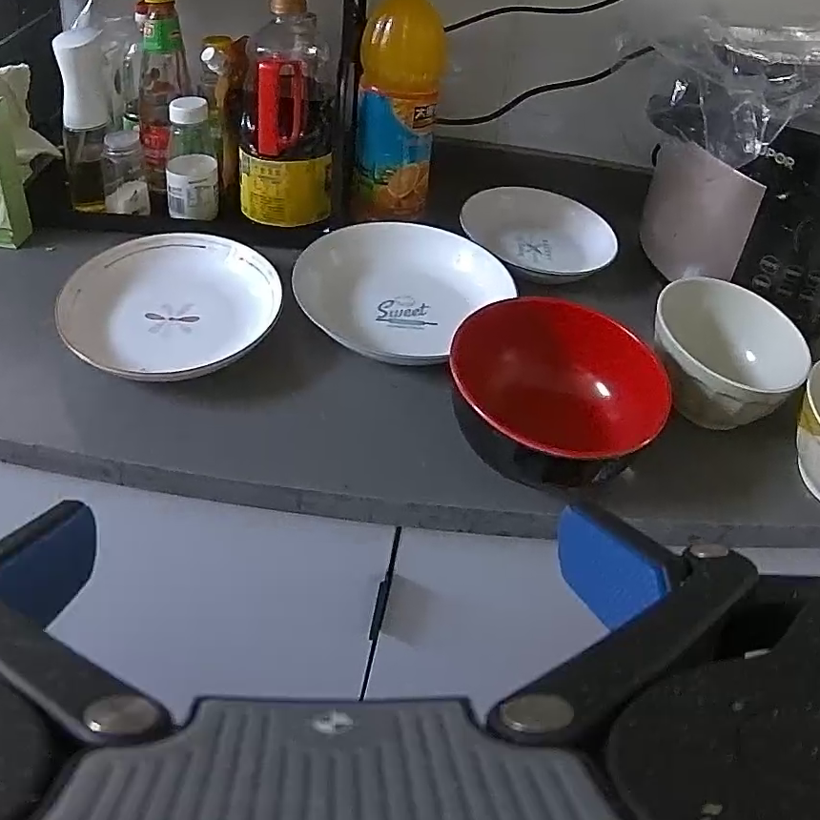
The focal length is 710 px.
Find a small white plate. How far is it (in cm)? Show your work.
Pixel: (171, 306)
Edge pixels: (55, 307), (279, 307)
Span in the image = 279 - 55 = 224 px
Physical span ≈ 20.0 cm
Distance from the camera = focal length · physical span / span in the image = 710 · 20.0 / 224 = 63.4 cm
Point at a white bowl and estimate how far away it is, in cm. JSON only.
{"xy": [731, 349], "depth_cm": 59.4}
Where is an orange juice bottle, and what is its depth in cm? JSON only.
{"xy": [403, 51], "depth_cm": 61.8}
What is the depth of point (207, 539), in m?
0.570
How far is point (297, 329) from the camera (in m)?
0.632
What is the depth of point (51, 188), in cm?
79.4
